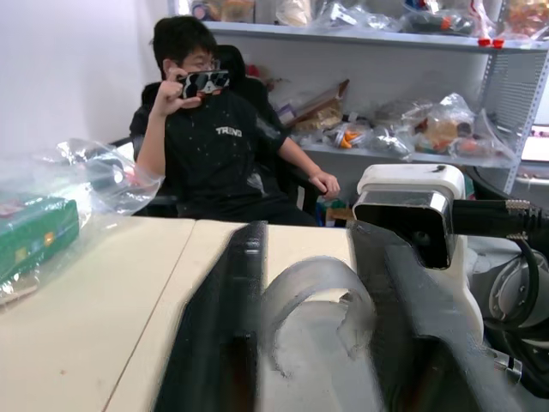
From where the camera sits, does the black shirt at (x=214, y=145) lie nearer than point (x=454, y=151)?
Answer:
yes
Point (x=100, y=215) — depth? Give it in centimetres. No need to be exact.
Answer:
55
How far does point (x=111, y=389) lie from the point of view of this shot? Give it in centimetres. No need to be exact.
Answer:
30
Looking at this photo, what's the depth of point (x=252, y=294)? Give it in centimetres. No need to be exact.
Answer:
6
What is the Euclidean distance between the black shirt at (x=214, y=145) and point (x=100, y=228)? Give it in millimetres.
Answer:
525
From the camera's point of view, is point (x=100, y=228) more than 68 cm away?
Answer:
no
